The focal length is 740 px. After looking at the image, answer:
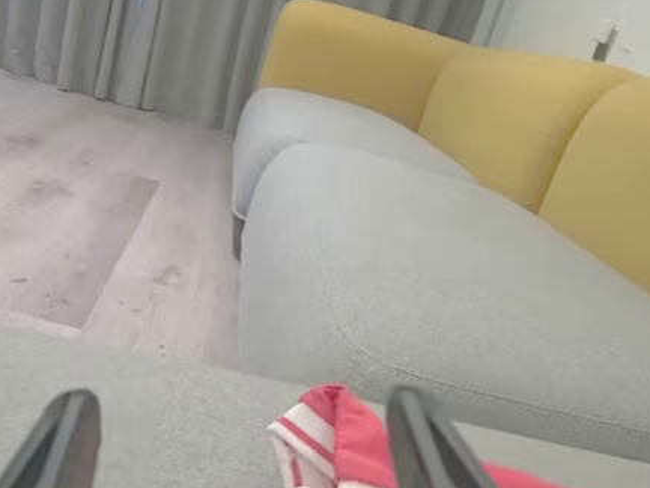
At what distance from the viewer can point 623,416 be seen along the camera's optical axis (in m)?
0.647

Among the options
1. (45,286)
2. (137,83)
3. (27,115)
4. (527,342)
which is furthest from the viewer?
(137,83)

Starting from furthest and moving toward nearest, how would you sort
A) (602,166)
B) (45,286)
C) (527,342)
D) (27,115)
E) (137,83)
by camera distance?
1. (137,83)
2. (27,115)
3. (602,166)
4. (45,286)
5. (527,342)

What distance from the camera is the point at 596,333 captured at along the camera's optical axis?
763 millimetres

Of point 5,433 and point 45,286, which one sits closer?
point 5,433

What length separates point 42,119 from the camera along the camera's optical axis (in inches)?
107.13

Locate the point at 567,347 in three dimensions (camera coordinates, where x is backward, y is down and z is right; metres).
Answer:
(-0.709, 0.098, 0.225)

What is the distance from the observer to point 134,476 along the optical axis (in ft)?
0.920

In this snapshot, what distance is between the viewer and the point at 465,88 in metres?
2.452

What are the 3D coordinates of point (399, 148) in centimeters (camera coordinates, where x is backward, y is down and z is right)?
(-187.7, -22.6, 17.5)

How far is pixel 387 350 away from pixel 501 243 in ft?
1.439

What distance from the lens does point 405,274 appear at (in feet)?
2.559

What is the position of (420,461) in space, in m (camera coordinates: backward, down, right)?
(-0.090, 0.027, 0.012)

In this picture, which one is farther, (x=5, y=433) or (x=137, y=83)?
(x=137, y=83)

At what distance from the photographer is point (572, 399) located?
64.1 cm

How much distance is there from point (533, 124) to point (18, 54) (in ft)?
8.451

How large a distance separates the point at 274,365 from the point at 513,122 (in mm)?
1432

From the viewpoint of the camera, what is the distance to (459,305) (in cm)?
73.3

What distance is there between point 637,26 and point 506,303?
1.723m

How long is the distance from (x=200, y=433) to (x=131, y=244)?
1.433 m

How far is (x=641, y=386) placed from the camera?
69.1cm

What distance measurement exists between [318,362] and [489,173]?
147.2 cm

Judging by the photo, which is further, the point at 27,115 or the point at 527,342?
the point at 27,115
